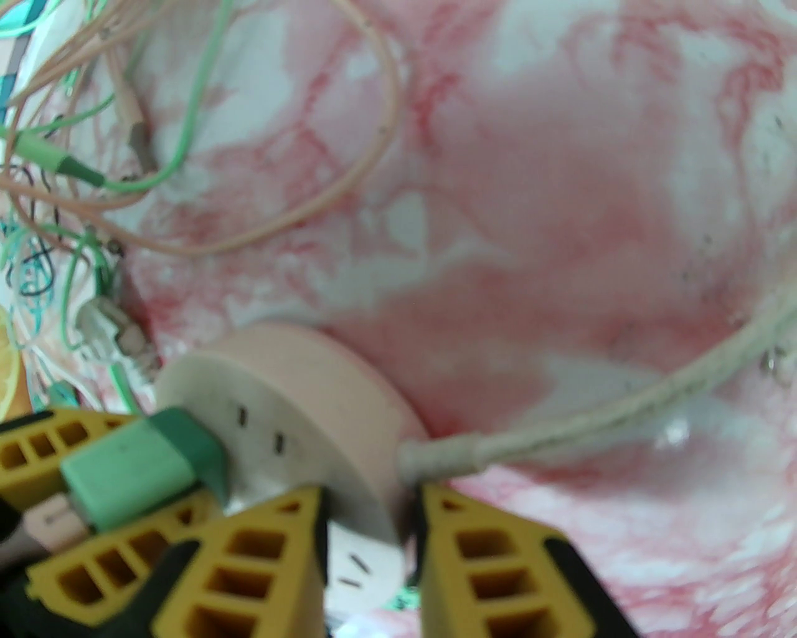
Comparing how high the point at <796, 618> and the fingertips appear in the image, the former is lower.
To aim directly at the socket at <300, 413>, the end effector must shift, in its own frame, up.
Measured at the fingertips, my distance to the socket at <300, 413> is 3.1 cm.
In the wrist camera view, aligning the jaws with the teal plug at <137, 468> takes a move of 6.2 cm left and 0.8 cm up.
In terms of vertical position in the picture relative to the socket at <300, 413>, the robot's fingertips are further down.
